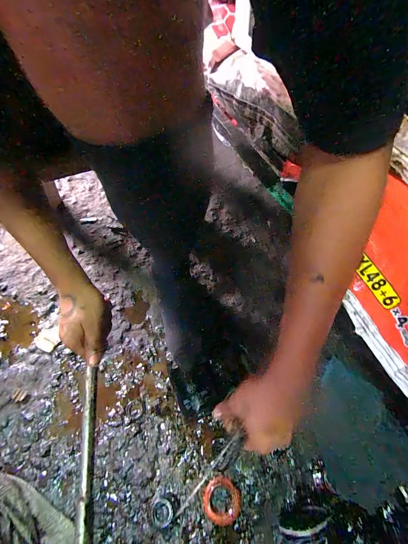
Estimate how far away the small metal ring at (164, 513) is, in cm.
39.2
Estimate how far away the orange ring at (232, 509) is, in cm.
39.9
